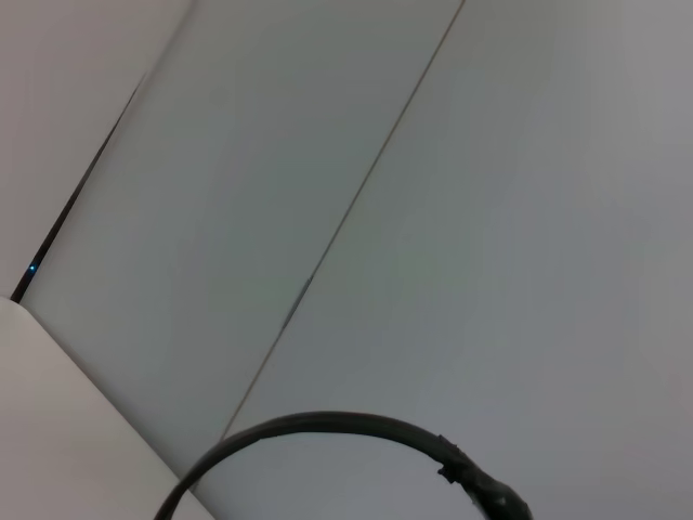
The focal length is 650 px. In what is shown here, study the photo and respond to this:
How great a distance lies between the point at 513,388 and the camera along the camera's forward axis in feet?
1.469

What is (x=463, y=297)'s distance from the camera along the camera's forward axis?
1.611 ft

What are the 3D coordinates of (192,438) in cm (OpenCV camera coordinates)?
(-15.0, 16.4, 61.1)

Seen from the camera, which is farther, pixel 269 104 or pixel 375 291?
pixel 269 104

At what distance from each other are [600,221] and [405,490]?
23.3 centimetres

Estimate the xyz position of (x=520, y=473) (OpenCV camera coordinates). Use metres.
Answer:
(0.108, 0.138, 0.429)

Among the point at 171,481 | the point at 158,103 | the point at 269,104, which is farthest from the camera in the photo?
the point at 158,103

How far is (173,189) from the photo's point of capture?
73.6 cm

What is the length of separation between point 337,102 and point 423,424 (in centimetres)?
31.6

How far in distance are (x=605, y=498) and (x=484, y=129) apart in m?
0.282

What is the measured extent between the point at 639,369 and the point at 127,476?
15.57 inches

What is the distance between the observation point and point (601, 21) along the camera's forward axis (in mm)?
491

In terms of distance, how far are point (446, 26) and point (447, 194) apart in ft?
0.523

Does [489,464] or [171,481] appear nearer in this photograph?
[489,464]

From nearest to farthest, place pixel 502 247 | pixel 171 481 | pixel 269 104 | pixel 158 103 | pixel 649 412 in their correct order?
1. pixel 649 412
2. pixel 502 247
3. pixel 171 481
4. pixel 269 104
5. pixel 158 103

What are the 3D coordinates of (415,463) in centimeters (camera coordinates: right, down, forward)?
(4.4, 14.5, 47.4)

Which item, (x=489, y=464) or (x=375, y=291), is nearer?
(x=489, y=464)

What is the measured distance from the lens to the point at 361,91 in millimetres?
614

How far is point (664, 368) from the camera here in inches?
15.66

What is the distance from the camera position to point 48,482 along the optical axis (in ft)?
1.501

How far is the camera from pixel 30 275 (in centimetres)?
84.5

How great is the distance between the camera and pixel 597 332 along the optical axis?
1.401ft

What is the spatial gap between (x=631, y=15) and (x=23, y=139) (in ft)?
2.133
